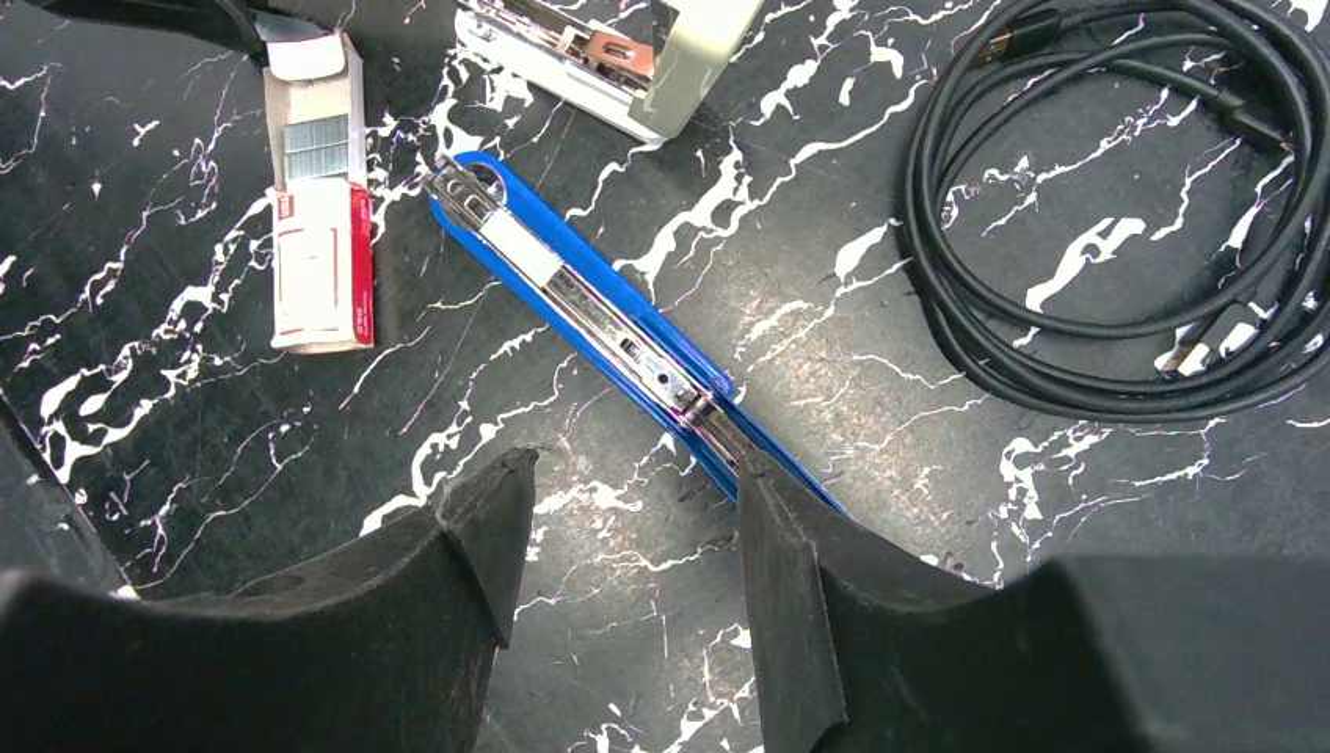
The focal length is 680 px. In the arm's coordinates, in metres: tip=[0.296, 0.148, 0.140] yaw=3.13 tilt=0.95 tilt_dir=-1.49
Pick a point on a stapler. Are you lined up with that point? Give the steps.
Stapler: at (629, 66)
Spot straight below the gripper: (682, 448)
Error right in the image ~ -0.013 m
Error up in the image ~ 0.134 m
Image right, in the arm's axes = (cos(yaw), sin(yaw)) = (cos(3.13), sin(3.13)) = (-1.000, 0.012)
Image up, in the arm's axes = (-sin(yaw), cos(yaw)) = (-0.012, -1.000)
Move = error right * image right + error up * image up = -0.013 * (-1.000, 0.012) + 0.134 * (-0.012, -1.000) = (0.011, -0.134) m
Goal = tip + move = (0.296, 0.148) + (0.011, -0.134) = (0.307, 0.014) m
Distance to move = sqrt(0.011**2 + (-0.134)**2) = 0.134 m
Lined up (within 0.02 m)? 0.134 >= 0.02, so no
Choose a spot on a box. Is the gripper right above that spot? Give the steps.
Box: at (311, 74)
Spot straight below the gripper: (682, 448)
Error right in the image ~ -0.156 m
Error up in the image ~ 0.160 m
Image right, in the arm's axes = (cos(yaw), sin(yaw)) = (cos(3.13), sin(3.13)) = (-1.000, 0.012)
Image up, in the arm's axes = (-sin(yaw), cos(yaw)) = (-0.012, -1.000)
Move = error right * image right + error up * image up = -0.156 * (-1.000, 0.012) + 0.160 * (-0.012, -1.000) = (0.154, -0.162) m
Goal = tip + move = (0.296, 0.148) + (0.154, -0.162) = (0.450, -0.014) m
Distance to move = sqrt(0.154**2 + (-0.162)**2) = 0.224 m
Lined up (within 0.02 m)? 0.224 >= 0.02, so no
